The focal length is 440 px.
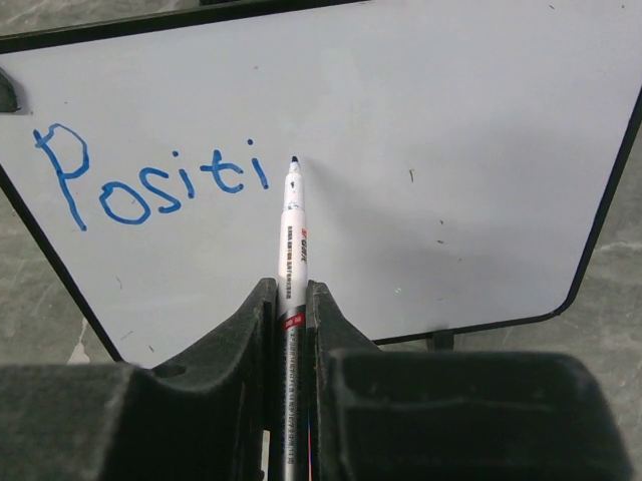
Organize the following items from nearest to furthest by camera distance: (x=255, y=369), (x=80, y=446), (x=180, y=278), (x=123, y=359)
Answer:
(x=80, y=446)
(x=255, y=369)
(x=180, y=278)
(x=123, y=359)

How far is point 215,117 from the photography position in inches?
7.33

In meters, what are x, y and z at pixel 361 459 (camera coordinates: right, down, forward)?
(0.003, 0.016, 0.032)

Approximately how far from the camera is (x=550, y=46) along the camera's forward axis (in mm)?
179

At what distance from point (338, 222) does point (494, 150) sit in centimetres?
8.2

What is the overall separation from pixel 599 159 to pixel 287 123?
0.507 ft

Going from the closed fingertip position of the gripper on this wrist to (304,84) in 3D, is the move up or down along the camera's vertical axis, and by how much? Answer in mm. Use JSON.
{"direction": "up", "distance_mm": 83}

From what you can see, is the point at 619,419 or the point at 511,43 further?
the point at 619,419

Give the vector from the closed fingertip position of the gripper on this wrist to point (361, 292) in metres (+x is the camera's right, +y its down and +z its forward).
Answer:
(0.032, 0.012, 0.108)

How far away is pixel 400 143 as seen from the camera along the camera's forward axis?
201 mm

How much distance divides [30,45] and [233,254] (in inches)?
4.92

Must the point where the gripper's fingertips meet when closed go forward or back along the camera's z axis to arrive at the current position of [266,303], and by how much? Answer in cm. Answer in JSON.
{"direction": "back", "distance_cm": 2.6}

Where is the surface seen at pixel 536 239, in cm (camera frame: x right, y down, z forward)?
(11.9, 0.0, 24.3)

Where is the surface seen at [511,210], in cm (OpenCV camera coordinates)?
(10.0, -1.6, 22.9)

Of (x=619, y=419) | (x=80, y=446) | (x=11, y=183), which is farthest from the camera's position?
(x=619, y=419)

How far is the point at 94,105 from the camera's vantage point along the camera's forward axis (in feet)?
0.59

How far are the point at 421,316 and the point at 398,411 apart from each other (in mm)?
250

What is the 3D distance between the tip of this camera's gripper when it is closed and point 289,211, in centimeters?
3.2

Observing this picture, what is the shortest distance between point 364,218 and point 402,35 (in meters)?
0.09

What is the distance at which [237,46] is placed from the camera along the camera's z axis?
16.9 centimetres

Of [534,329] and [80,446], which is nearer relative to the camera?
[80,446]

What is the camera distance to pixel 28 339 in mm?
317

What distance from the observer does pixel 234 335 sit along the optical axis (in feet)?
0.32

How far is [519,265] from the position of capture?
0.25 m

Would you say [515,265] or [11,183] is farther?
[515,265]

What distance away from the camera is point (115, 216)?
0.700 ft

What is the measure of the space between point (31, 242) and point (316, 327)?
12.85 inches
